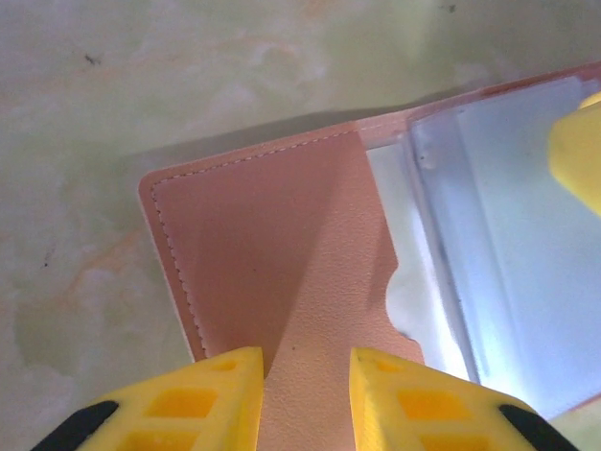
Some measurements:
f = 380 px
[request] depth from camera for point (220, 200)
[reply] Estimated at 9.6 cm.
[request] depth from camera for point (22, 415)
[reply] Estimated at 9.4 cm.
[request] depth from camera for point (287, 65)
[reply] Estimated at 10.7 cm.
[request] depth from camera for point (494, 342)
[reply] Estimated at 11.1 cm.
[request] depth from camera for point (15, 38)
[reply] Estimated at 9.3 cm.
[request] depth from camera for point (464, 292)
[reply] Estimated at 11.3 cm.
